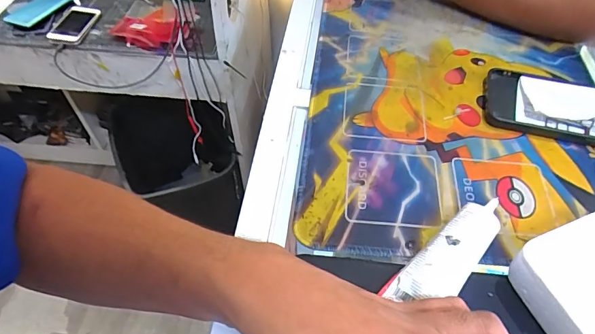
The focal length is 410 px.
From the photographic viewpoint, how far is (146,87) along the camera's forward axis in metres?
0.979

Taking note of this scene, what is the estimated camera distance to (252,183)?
38.2 centimetres

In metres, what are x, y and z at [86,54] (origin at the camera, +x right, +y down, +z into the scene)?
(-0.459, -0.247, 0.926)

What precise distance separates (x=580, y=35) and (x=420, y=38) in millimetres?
173

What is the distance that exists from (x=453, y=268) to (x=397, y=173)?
0.329 feet

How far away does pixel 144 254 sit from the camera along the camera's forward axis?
263 mm

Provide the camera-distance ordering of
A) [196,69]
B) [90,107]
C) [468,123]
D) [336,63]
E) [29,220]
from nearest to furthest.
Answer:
[29,220] → [468,123] → [336,63] → [196,69] → [90,107]

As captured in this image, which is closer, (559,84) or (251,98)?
(559,84)

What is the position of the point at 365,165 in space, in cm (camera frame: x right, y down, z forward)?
(6.1, -0.1, 35.2)

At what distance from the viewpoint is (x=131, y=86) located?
98.1 cm

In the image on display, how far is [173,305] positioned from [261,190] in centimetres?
14.0

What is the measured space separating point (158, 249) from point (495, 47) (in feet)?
1.333

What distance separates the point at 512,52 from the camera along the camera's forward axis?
43.9 cm

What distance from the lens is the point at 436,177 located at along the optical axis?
340 mm

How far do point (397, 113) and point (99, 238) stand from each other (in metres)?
0.273

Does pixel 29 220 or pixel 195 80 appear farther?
pixel 195 80

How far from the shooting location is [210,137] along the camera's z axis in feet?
3.616

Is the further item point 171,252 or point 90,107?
point 90,107

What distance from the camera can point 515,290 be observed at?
27.4 cm

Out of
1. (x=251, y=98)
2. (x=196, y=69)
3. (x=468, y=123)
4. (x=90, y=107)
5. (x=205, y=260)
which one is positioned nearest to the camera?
(x=205, y=260)

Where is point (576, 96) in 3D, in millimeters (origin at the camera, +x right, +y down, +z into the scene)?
(276, -70, 382)

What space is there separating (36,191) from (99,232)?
0.060 meters

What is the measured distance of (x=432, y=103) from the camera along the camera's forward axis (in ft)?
1.296
